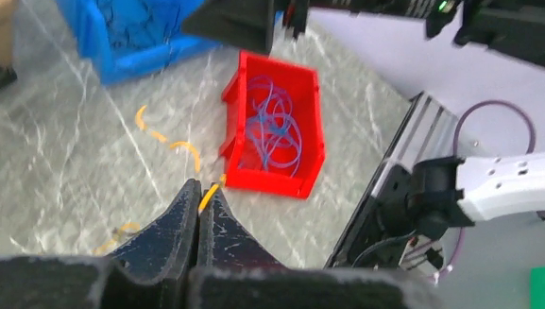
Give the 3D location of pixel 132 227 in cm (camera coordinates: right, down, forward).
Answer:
(-16.6, 8.6, 46.9)

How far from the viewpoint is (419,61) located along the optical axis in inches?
30.24

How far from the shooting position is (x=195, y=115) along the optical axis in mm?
567

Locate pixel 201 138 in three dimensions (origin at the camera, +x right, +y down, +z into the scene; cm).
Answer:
(-9.9, -2.2, 55.8)

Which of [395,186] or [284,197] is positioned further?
[395,186]

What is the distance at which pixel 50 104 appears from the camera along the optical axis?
479mm

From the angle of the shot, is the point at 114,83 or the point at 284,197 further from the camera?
the point at 284,197

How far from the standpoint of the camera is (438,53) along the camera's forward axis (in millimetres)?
740

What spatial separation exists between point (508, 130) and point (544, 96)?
9.0 cm

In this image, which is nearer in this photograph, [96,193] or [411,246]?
[96,193]

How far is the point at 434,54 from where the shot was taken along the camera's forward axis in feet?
2.44

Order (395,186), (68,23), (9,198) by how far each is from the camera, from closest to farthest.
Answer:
1. (9,198)
2. (68,23)
3. (395,186)

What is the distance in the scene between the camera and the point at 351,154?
668 mm

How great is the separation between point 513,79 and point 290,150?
1.332 ft

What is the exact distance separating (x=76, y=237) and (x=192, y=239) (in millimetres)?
408

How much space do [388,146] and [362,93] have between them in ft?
0.34

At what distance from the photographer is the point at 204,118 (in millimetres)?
572

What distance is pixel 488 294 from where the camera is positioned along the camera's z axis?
0.67 meters

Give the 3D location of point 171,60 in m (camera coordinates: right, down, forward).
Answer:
(-0.143, -0.131, 0.557)

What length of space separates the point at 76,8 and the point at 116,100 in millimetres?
125

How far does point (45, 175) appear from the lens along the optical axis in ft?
1.46

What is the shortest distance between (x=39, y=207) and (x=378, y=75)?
1.989 feet

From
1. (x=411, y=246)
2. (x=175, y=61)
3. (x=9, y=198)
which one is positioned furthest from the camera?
(x=411, y=246)
